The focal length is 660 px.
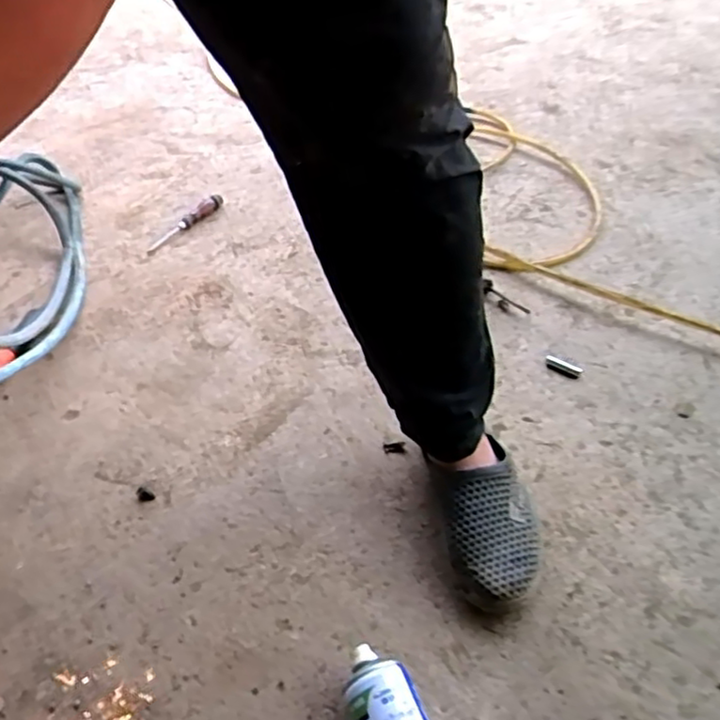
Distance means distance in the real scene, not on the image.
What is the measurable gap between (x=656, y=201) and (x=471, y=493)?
2.485 feet

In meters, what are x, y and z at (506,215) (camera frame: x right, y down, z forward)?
(0.261, -0.258, 1.177)

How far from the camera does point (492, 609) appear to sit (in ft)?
2.16

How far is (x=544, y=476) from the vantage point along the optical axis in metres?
0.79

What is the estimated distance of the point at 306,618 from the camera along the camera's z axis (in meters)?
0.70

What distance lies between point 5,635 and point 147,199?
853 millimetres

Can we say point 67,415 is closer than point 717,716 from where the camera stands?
No

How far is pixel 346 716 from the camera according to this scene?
0.63 metres

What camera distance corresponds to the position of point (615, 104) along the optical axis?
138.6 centimetres

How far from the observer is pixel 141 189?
1324 mm

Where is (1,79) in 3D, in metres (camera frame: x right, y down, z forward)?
(-0.132, -0.103, 0.243)

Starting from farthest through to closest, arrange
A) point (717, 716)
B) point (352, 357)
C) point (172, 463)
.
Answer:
point (352, 357) > point (172, 463) > point (717, 716)

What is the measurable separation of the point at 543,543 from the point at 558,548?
0.054ft

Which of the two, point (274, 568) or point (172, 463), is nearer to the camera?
point (274, 568)

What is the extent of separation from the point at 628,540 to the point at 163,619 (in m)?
0.51

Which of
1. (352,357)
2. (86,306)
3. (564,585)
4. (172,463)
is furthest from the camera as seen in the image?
(86,306)

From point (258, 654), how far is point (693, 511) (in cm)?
49.8

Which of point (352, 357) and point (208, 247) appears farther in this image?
point (208, 247)

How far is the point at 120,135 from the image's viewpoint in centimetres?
147.0

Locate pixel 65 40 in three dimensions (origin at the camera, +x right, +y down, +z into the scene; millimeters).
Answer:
(-113, -123, 253)

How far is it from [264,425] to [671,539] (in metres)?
0.51

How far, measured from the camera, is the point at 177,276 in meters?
1.12

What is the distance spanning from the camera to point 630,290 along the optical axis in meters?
0.97
